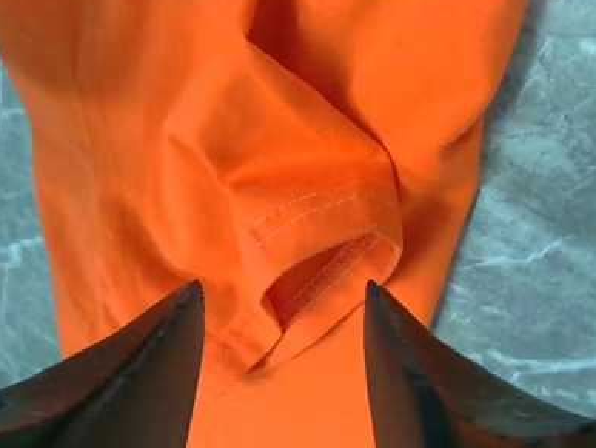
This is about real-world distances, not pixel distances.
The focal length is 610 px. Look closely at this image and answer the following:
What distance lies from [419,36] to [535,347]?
9.7 cm

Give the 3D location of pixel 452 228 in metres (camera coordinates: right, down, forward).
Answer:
(0.045, 0.001, 0.178)

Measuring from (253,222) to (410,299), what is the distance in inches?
2.26

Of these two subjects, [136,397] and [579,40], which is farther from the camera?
[579,40]

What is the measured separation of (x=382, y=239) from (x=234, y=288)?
8.0cm

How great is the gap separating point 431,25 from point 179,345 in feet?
0.325

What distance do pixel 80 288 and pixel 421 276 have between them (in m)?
0.204

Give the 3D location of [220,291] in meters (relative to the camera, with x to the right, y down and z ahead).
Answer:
(-0.031, 0.027, 0.241)

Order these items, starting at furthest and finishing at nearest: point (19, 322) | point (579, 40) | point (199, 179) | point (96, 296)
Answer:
point (19, 322), point (96, 296), point (199, 179), point (579, 40)

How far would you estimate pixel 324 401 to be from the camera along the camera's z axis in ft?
0.786

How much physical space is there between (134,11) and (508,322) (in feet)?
0.535

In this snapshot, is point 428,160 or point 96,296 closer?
point 428,160

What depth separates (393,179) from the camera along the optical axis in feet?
0.586

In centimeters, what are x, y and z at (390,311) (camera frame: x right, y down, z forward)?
(1.9, 1.8, 12.2)

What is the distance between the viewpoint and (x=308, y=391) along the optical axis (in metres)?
0.243

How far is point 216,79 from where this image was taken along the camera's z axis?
18.0 cm

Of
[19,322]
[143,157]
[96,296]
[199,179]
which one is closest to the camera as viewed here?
[199,179]

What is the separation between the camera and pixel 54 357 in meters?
0.400

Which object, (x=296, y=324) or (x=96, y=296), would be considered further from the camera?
(x=96, y=296)

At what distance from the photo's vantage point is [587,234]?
158 mm

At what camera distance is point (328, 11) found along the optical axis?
0.166 metres

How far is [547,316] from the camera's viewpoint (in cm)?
17.4

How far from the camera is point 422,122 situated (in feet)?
0.545
